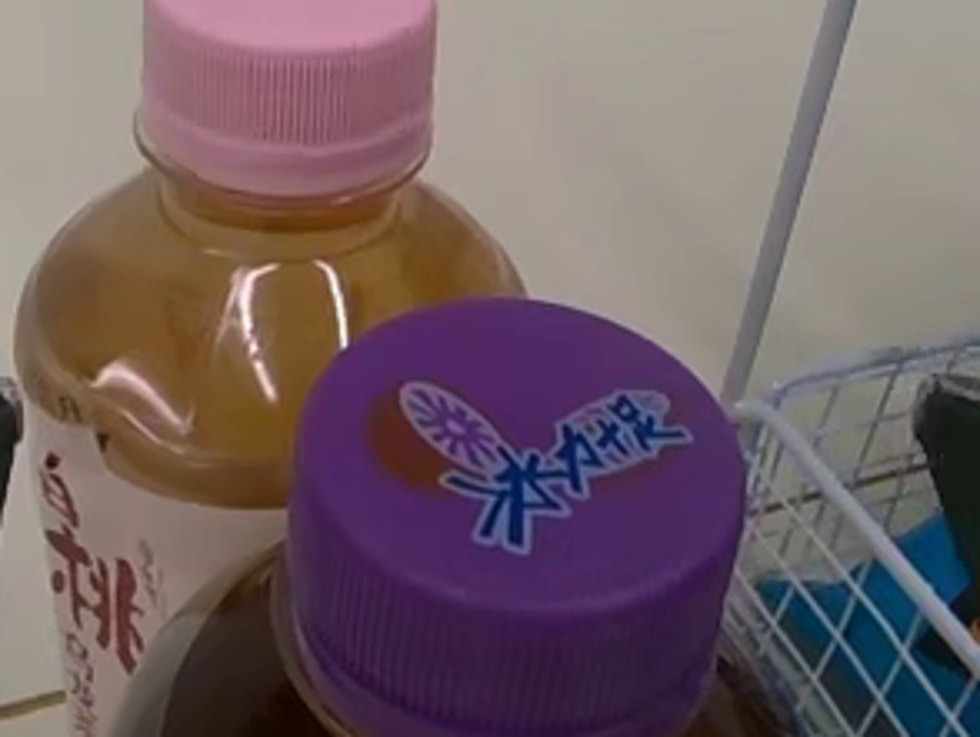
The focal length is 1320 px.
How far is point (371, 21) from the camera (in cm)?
12.6
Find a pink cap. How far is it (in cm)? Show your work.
Pixel: (285, 35)
Opposite edges: (146, 56), (432, 67)
Size in the image = sqrt((432 - 146)**2 + (67 - 56)**2) = 286 px
Physical size ~ 2.8 cm
Depth = focal length * physical size / size in the image = 1320 * 2.8 / 286 = 12.9 cm
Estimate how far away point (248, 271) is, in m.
0.137
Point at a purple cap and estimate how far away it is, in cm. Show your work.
Pixel: (515, 501)
Opposite edges: (292, 516), (733, 568)
Size in the image = sqrt((733 - 292)**2 + (568 - 516)**2) = 444 px
Physical size ~ 2.5 cm
Depth = focal length * physical size / size in the image = 1320 * 2.5 / 444 = 7.4 cm
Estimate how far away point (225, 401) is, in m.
0.134
